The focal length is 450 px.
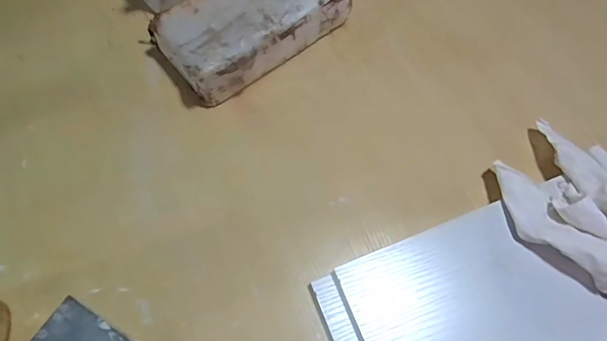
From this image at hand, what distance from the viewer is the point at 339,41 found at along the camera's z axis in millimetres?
534

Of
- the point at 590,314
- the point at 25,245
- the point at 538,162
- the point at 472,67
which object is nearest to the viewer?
the point at 590,314

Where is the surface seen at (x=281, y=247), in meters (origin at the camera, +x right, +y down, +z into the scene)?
(-0.021, 0.071, 0.424)

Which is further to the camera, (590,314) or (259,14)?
(259,14)

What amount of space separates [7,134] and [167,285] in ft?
0.803

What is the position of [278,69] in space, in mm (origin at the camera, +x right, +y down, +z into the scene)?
(-28, -116, 506)

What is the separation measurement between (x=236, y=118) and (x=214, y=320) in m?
0.204

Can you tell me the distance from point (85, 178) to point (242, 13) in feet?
0.768

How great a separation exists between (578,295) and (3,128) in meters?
0.578

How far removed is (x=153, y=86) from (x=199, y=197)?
0.150m

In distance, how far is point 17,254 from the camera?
419 millimetres

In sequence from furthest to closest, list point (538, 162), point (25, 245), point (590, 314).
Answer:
point (538, 162) > point (25, 245) > point (590, 314)

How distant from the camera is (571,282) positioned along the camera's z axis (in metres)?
0.392

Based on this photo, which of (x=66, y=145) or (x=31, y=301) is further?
(x=66, y=145)

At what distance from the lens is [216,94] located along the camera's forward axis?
47.1 cm

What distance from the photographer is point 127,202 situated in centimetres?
44.3

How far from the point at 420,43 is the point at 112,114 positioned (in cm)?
36.5

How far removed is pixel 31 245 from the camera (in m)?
0.422

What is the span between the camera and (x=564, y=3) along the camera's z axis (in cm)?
58.0

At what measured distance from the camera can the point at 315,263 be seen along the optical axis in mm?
419

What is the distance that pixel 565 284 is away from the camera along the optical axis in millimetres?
393

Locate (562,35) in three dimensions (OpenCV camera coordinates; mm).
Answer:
(329, -173, 563)

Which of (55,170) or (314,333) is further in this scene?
(55,170)
